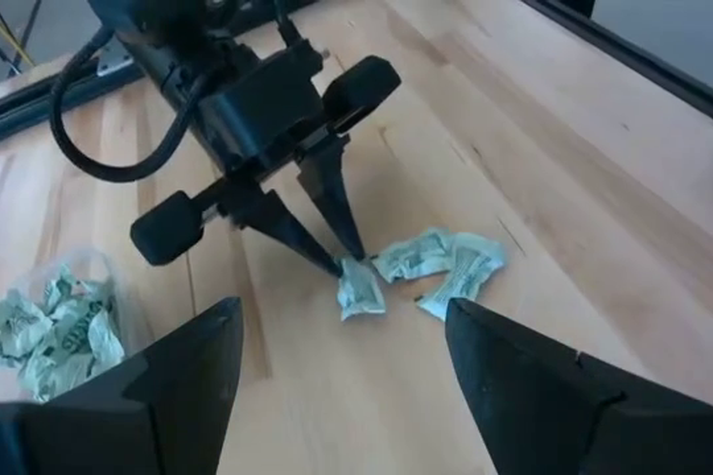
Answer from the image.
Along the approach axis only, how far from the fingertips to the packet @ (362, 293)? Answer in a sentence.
The fingertips would draw level with the packet @ (362, 293) after a forward move of 13.3 cm.

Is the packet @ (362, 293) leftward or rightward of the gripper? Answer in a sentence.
To center on the packet @ (362, 293), the arm must translate right.

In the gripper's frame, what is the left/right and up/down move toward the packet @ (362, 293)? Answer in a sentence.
The gripper should go 2.2 cm to the right and 6.0 cm down.

